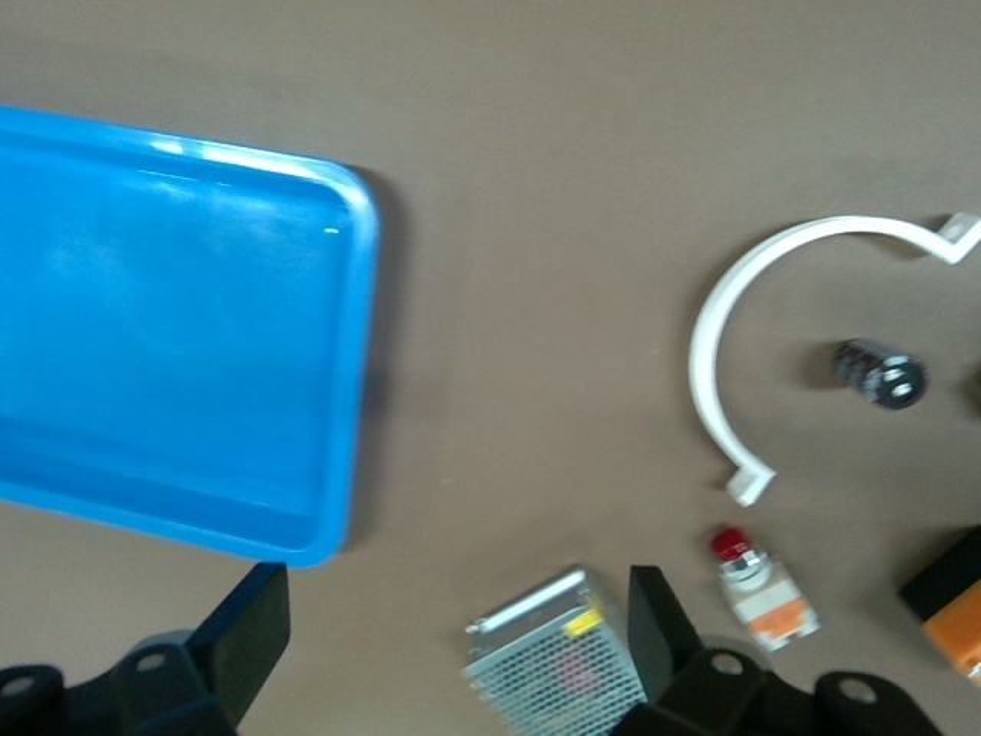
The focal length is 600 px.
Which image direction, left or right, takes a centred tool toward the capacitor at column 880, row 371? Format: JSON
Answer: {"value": "right"}
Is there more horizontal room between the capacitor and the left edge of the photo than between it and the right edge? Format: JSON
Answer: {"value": "yes"}
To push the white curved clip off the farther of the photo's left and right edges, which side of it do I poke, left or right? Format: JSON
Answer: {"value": "right"}
